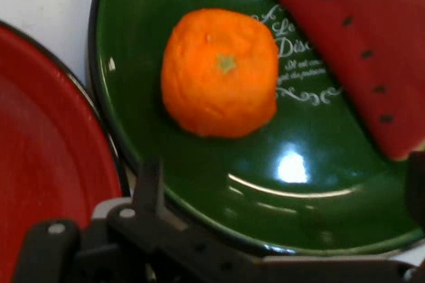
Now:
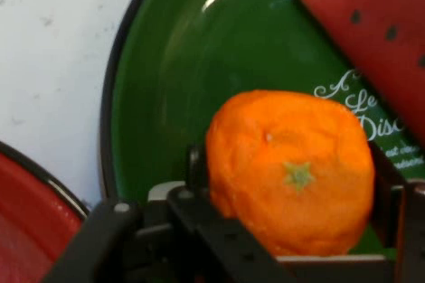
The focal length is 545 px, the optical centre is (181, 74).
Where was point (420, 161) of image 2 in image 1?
[323, 71]
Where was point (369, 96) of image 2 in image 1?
[289, 23]
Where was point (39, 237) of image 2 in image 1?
[40, 98]
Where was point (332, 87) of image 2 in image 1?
[263, 16]
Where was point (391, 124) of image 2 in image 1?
[304, 44]
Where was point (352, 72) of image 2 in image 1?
[278, 6]
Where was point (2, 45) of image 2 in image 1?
out of view
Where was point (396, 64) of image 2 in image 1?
out of view
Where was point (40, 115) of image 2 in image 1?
[44, 22]
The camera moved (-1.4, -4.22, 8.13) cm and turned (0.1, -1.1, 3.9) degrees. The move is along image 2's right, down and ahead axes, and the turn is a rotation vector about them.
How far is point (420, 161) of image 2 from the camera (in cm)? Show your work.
In image 1: (323, 71)
Lens distortion: small
Corrected for the turn = (323, 71) rotated by (-0.1, 1.1, -3.9) degrees = (334, 62)
Parallax in y = 62 − 161 = -99 px
Pixels from centre = 62 − 74 = -12 px
Depth = (focal length × move down − pixels from centre × move ahead) / parallax = (545 × (-4.22) − (-12) × 8.13) / (-99) = (-2299.9 − (-97.56)) / (-99) = -2202.34 / (-99) = 22.2 cm
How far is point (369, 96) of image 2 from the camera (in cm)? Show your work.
In image 1: (289, 23)
Lens distortion: small
Corrected for the turn = (289, 23) rotated by (-0.1, 1.1, -3.9) degrees = (296, 16)
Parallax in y = 16 − 96 = -80 px
Pixels from centre = 16 − 74 = -58 px
Depth = (focal length × move down − pixels from centre × move ahead) / parallax = (545 × (-4.22) − (-58) × 8.13) / (-80) = (-2299.9 − (-471.54)) / (-80) = -1828.36 / (-80) = 22.9 cm
